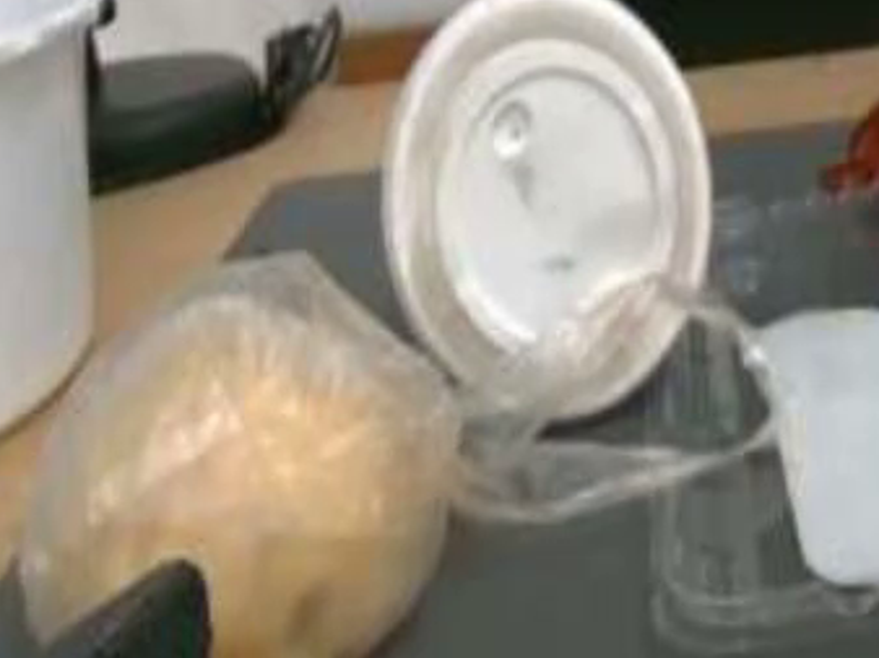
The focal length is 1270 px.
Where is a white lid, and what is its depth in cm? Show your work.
Pixel: (544, 152)
Endpoints: (386, 228), (690, 97)
Apparent size = sqrt((690 - 386)**2 + (228 - 97)**2) = 331 px
Actual size ~ 8.7 cm
Distance from the camera = focal length * actual size / apparent size = 1270 * 8.7 / 331 = 33.4 cm
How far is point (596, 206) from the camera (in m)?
0.341
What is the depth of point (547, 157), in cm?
33.8
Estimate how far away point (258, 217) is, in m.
0.556
